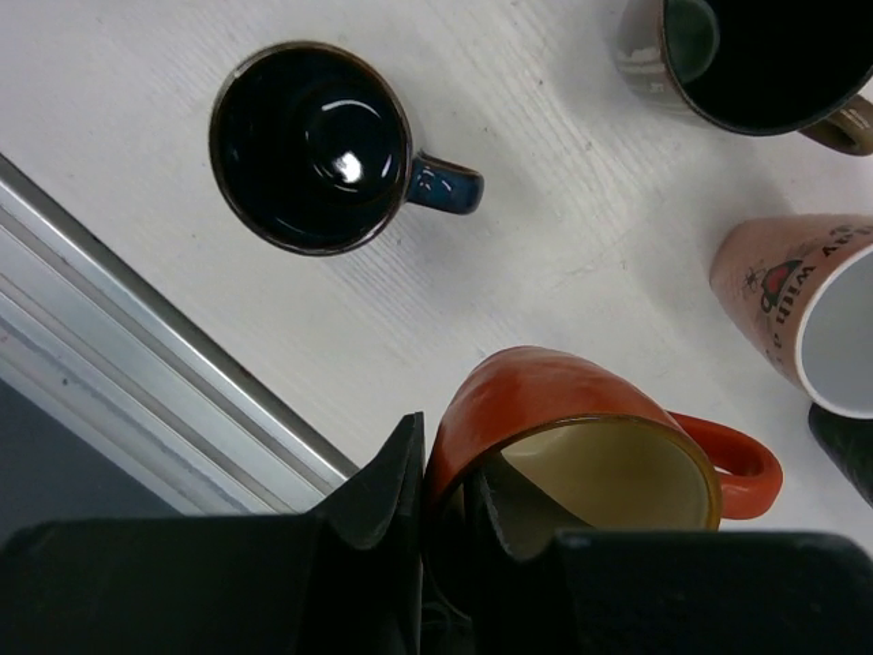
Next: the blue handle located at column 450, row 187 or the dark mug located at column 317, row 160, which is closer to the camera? blue handle
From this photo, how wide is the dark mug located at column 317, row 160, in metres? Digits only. 0.061
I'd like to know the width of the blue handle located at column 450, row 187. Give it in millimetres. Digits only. 16
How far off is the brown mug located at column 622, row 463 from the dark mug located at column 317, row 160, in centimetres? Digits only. 17.4
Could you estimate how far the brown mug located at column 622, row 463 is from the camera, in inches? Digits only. 5.6
